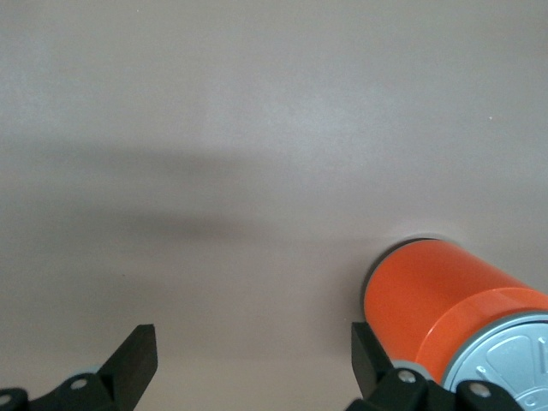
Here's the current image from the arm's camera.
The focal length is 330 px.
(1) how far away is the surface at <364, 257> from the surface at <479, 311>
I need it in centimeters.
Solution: 19.0cm.
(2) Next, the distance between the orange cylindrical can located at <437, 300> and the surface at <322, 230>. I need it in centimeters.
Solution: 17.7cm.
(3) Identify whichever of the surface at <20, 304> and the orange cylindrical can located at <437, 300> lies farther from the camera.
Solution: The surface at <20, 304>.
